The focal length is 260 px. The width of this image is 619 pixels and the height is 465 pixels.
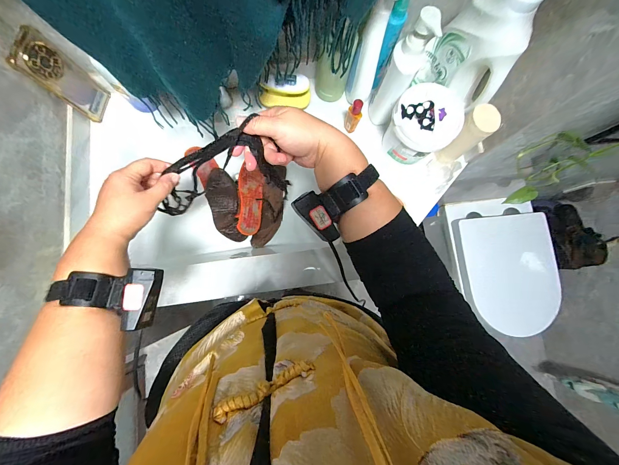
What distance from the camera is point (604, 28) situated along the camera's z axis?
0.347 meters

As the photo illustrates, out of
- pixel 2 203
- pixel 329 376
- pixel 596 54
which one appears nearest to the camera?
pixel 329 376

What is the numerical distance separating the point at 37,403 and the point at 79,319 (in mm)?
72

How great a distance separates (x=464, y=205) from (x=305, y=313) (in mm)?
931

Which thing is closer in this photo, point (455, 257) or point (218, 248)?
point (218, 248)

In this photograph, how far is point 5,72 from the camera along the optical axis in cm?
42.2

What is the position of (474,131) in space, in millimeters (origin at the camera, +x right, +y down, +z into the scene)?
(309, -189, 492)

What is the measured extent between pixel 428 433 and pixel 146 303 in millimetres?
298

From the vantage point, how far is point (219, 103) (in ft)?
1.931

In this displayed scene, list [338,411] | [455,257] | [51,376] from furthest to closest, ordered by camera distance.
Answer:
[455,257] > [51,376] > [338,411]

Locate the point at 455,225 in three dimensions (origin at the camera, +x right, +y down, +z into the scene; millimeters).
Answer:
(563, -27, 1009)

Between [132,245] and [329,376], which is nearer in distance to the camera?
[329,376]

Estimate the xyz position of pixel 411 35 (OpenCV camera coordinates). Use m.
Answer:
(0.170, -0.326, 0.434)

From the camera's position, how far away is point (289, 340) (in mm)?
280

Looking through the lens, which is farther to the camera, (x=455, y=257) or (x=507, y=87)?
(x=455, y=257)

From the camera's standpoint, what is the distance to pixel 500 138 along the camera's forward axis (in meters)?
0.529

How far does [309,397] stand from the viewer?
0.620 feet

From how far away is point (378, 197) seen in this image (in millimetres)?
311

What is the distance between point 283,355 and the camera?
0.256m

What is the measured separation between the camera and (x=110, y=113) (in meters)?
0.598

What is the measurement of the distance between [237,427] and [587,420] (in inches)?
67.14

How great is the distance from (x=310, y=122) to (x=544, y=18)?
44.0 centimetres

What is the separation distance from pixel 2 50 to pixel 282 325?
24.50 inches
